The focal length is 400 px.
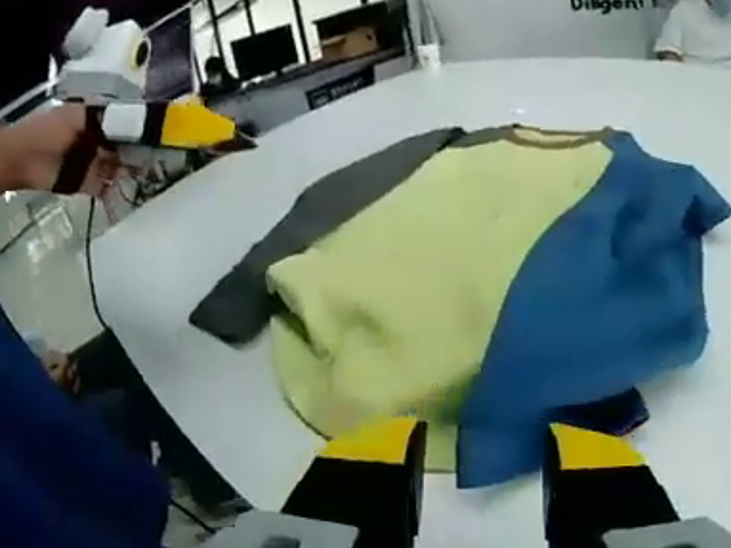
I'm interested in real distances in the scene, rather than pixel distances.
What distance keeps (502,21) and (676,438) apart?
8.601 feet

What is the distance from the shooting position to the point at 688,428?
144 mm

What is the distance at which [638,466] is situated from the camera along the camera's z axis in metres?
0.069

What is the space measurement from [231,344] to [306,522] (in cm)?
30.8

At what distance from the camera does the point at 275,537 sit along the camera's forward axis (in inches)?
2.44

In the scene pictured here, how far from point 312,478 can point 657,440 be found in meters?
0.172

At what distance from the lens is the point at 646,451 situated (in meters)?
0.150

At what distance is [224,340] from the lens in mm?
362

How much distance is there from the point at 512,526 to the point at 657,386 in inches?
4.47

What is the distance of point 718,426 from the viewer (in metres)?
0.133

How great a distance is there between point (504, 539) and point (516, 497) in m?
0.025

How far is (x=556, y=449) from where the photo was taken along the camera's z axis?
0.086 metres

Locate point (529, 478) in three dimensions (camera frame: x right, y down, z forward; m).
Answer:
(0.076, 0.107, 0.175)

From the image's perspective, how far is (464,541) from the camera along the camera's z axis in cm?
16.2

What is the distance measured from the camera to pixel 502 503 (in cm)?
17.1

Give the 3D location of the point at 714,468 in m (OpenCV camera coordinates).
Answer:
(0.150, 0.097, 0.118)

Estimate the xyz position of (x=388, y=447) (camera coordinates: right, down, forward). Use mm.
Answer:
(4, 44, 96)
